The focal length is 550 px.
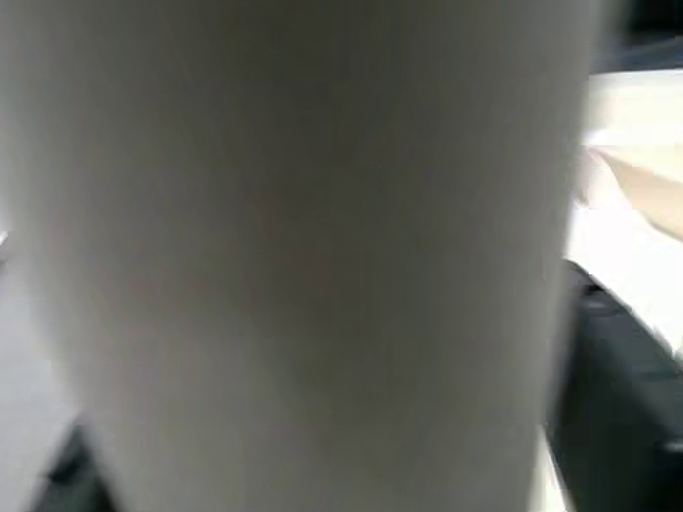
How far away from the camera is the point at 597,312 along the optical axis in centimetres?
7.4

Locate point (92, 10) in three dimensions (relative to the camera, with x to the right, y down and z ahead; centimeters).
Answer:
(-1.9, -1.9, 4.1)

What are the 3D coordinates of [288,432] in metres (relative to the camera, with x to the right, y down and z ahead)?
(-0.006, 0.019, 0.060)

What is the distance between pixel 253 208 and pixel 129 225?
1.2 centimetres

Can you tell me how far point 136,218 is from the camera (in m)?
0.049

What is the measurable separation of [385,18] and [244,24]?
0.036 ft

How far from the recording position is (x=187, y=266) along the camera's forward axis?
0.051 metres

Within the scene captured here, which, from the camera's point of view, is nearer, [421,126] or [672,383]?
[421,126]

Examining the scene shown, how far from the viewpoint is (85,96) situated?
0.144 feet

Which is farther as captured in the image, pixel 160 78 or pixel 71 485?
pixel 71 485

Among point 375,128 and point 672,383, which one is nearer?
point 375,128

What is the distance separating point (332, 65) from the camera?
0.042 meters

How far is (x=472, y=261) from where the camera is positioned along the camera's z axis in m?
0.051

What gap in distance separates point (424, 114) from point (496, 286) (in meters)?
0.019

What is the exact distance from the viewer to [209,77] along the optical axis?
0.043m

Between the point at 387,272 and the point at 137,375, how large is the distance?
2.9 cm

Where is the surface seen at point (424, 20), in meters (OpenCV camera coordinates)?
(0.006, -0.018, 0.041)

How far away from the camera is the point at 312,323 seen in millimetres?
53

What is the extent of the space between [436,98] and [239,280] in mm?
24

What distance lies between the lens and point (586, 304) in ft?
0.245
